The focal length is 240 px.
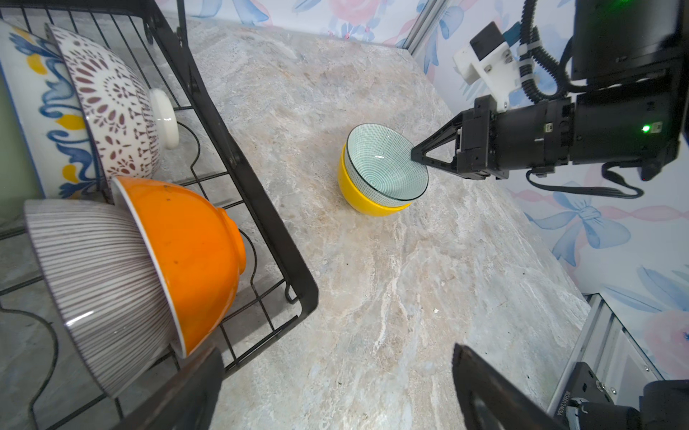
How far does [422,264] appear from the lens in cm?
33.5

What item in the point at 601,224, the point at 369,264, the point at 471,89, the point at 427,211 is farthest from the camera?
the point at 471,89

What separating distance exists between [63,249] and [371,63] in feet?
1.818

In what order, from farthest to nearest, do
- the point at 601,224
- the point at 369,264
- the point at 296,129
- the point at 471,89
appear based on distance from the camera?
the point at 471,89 > the point at 601,224 > the point at 296,129 > the point at 369,264

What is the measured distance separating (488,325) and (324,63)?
485mm

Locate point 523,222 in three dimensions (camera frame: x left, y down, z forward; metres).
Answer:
(-0.372, 0.007, 0.487)

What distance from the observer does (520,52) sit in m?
0.226

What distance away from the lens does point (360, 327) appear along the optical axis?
0.861ft

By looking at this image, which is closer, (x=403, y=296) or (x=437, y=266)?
(x=403, y=296)

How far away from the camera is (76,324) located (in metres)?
0.100

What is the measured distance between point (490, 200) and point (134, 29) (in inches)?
23.47

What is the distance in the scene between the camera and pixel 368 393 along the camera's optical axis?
239 millimetres

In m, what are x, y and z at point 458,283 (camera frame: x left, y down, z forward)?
(-0.173, 0.088, 0.348)

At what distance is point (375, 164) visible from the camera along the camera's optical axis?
0.348 m

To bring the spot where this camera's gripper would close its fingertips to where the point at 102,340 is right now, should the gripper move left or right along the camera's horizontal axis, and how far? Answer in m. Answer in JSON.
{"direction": "left", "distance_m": 0.105}

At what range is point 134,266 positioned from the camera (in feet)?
0.397

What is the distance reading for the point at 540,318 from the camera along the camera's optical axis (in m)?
0.388

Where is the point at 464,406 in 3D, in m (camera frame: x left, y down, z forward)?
(-0.045, 0.063, 0.086)

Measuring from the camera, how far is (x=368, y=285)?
28.7cm

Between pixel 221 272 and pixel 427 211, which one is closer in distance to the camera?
pixel 221 272

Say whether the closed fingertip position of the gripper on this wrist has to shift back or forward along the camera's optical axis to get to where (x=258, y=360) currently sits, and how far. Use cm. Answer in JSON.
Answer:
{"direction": "forward", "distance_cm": 11.8}

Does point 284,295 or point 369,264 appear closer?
point 284,295

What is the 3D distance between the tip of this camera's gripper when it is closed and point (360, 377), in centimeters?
17.8

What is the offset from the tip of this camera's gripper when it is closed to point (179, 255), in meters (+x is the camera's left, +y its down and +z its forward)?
(0.082, -0.033, 0.028)

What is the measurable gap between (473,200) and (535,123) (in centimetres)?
24.7

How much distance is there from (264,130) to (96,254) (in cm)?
24.0

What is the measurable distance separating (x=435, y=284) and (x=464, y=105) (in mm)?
471
